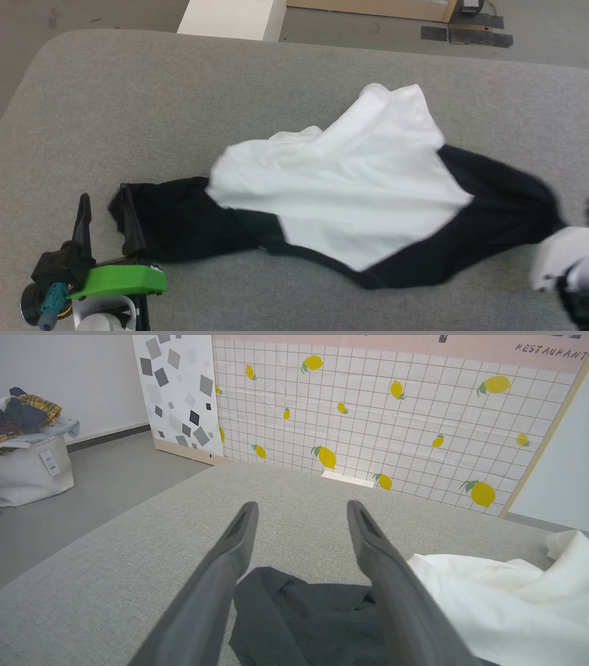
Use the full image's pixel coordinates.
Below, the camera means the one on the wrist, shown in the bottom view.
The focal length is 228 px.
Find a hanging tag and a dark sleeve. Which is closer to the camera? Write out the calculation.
Hanging tag: pixel (47, 462), depth ≈ 88.5 cm
Dark sleeve: pixel (298, 620), depth ≈ 20.5 cm
Comparison: 20.5 < 88.5
Closer: dark sleeve
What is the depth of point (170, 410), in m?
1.182
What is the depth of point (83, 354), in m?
1.193
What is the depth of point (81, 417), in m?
1.293
